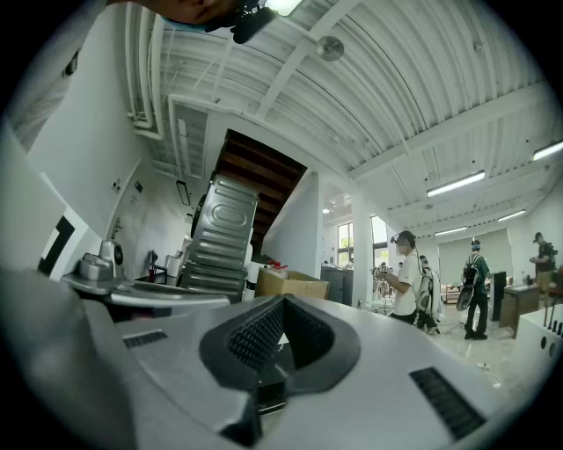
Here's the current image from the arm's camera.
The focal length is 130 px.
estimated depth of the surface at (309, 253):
1.67 metres
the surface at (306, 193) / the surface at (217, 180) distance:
1.38 metres
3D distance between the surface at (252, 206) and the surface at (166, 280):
3.79 metres
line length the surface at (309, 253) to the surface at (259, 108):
1.80 metres
